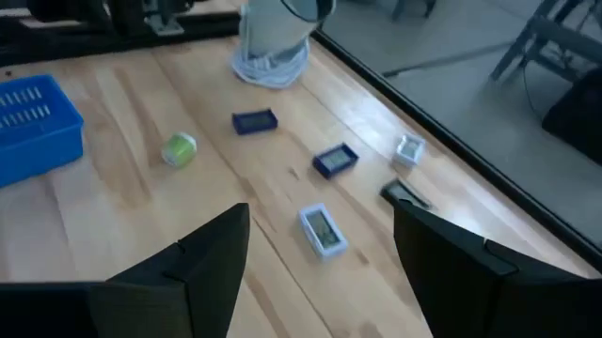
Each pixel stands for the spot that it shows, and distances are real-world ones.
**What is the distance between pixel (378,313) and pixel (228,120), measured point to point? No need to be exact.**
Roughly 33 cm.

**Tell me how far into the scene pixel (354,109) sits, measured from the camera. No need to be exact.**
Looks like 55 cm.

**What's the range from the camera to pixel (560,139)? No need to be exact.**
Depth: 220 cm.

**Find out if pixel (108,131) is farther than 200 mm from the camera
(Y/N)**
Y

